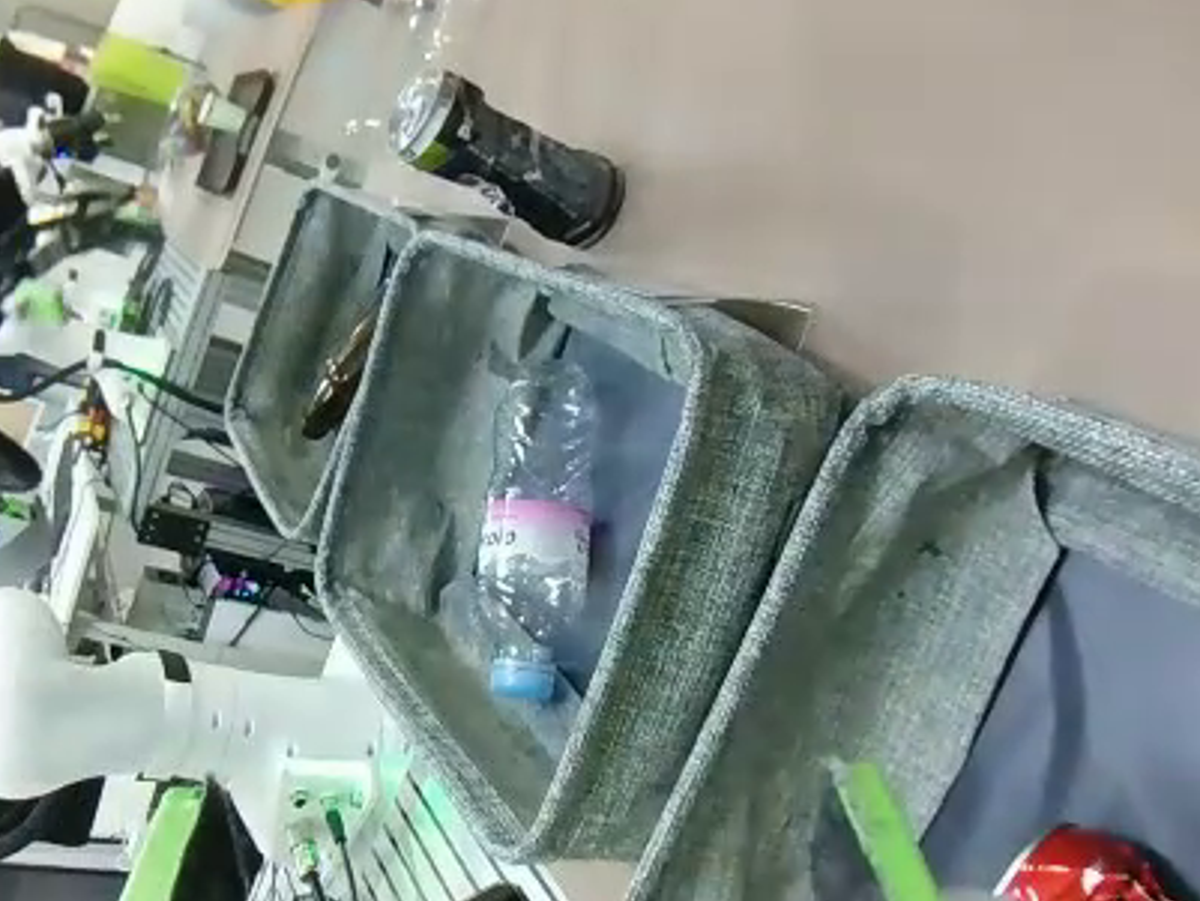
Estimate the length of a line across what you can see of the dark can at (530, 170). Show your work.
Physical size ≈ 13.9 cm
Opposite edges: (400, 101), (614, 215)
Size in the image = √((614 − 400)² + (215 − 101)²) = 242 px
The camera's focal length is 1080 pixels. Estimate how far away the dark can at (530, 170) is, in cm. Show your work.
Depth = focal length × physical size / size in the image = 1080 × 13.9 / 242 = 62.0 cm
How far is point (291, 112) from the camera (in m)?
2.155
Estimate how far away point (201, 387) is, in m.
2.279
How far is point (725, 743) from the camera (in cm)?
33.4
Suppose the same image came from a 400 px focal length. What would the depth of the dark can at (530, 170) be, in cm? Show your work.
Depth = focal length × physical size / size in the image = 400 × 13.9 / 242 = 23.0 cm
